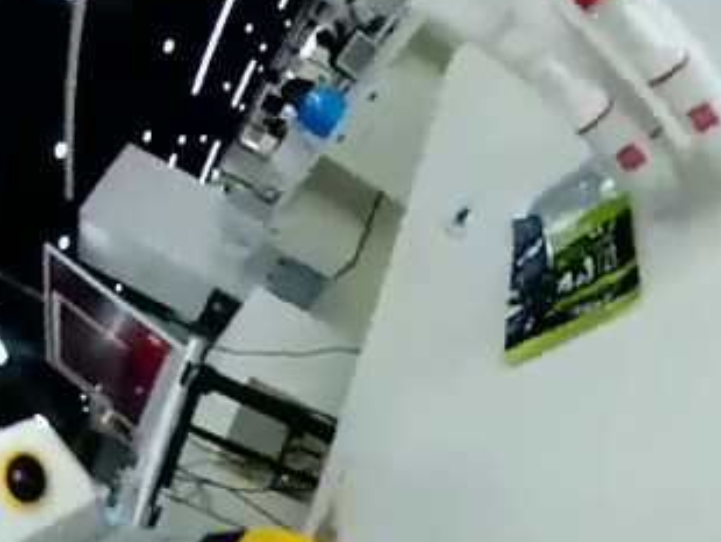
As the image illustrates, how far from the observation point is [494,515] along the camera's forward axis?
25.2 cm

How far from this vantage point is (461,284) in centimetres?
45.6

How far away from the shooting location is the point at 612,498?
190mm

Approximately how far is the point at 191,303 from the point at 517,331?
5.01 meters

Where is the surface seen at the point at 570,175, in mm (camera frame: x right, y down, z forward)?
(173, -84, 372)

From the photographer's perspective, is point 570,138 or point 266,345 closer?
point 570,138

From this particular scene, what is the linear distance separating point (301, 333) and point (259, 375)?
0.28m

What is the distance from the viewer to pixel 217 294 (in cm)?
479.3

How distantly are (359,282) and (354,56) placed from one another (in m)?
2.39

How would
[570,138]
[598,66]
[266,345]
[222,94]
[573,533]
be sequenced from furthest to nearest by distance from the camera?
[222,94], [266,345], [570,138], [598,66], [573,533]

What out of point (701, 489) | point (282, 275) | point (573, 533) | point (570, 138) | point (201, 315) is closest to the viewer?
point (701, 489)

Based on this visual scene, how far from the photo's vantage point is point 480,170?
0.56m

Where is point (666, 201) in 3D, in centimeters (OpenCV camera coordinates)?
(17.5, -4.8, 24.0)

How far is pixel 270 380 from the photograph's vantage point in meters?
2.04

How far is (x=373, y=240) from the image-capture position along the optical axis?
402.1 cm

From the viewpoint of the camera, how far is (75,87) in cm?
319.8

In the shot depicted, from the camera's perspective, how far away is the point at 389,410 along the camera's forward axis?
1.471 ft

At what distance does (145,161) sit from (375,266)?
113.69 inches

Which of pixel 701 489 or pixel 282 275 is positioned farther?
pixel 282 275

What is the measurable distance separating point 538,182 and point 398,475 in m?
0.28

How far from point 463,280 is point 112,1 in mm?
4044

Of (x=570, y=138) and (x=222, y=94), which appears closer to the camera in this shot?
(x=570, y=138)

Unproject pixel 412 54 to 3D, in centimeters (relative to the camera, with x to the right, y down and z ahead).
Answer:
(34.3, -135.6, 282.0)
